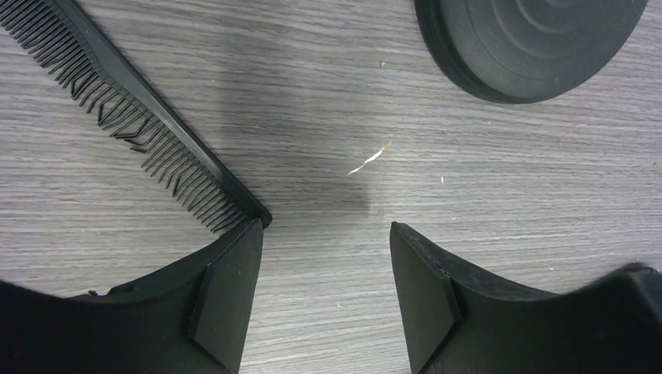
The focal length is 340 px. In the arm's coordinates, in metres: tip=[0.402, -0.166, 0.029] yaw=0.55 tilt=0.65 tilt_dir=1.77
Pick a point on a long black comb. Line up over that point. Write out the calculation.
Long black comb: at (49, 25)
Spot straight below the gripper: (317, 219)
Gap right in the image ≈ -0.093 m
Gap up in the image ≈ 0.080 m
Image right, in the arm's axes = (cos(yaw), sin(yaw)) = (cos(0.55), sin(0.55)) = (0.853, 0.523)
Image up, in the arm's axes = (-sin(yaw), cos(yaw)) = (-0.523, 0.853)
Move = gap right * image right + gap up * image up = -0.093 * (0.853, 0.523) + 0.080 * (-0.523, 0.853) = (-0.121, 0.020) m
Target = tip + move = (0.402, -0.166) + (-0.121, 0.020) = (0.281, -0.146) m
Distance to move = sqrt((-0.121)^2 + 0.020^2) = 0.123 m
Already lined up (within 0.02 m)? 0.123 >= 0.02, so no
